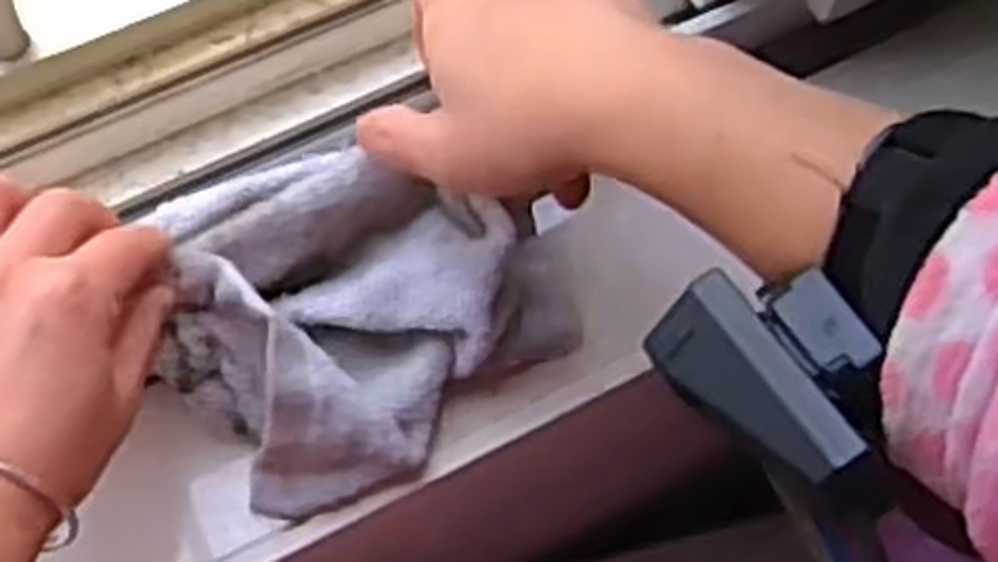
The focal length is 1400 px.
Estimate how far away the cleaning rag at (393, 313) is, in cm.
51.7
